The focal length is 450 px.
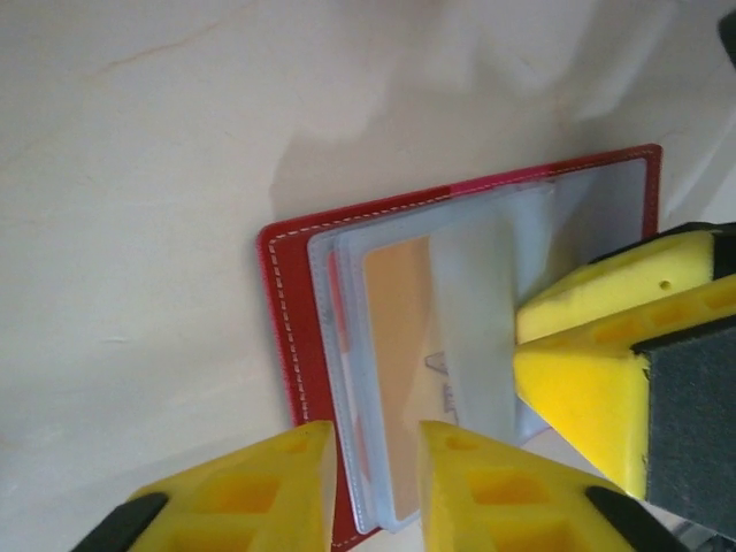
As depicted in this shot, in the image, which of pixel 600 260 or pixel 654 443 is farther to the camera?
pixel 600 260

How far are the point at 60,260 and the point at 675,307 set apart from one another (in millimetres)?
134

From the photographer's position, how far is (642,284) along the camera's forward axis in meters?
0.139

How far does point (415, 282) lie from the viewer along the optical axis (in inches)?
4.97

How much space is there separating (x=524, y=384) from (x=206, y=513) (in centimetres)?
9.0

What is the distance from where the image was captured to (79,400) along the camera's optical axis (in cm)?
9.9

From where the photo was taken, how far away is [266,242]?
0.109 metres

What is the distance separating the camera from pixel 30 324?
92 millimetres

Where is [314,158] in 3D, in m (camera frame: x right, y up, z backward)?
(-0.013, 0.029, -0.113)

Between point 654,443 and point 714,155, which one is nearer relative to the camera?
point 654,443

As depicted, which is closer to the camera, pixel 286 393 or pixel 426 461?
pixel 426 461

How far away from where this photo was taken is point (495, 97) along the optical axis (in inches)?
5.33

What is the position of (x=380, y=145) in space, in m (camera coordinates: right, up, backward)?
(0.003, 0.035, -0.121)

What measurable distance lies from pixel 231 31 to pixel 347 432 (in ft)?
0.344

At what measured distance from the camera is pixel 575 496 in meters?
0.062

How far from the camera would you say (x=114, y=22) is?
0.087 m

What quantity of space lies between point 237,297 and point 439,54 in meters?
0.085

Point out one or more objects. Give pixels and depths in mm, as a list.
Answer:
- orange-yellow card (397, 368): 129 mm
